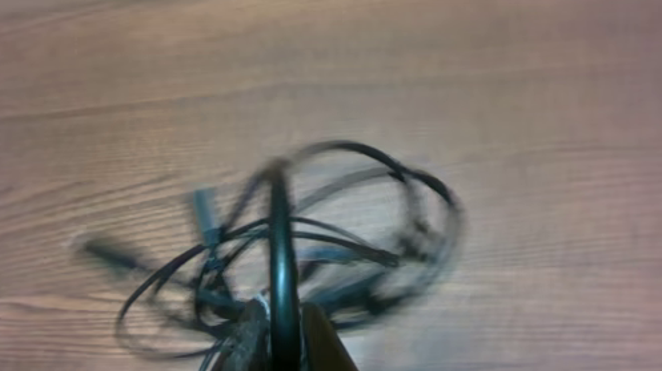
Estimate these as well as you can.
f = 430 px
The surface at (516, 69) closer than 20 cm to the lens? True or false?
false
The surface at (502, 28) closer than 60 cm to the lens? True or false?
true
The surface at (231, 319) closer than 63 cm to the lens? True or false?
true
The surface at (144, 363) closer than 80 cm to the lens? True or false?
true
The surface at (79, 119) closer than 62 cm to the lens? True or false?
true
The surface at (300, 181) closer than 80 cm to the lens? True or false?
true
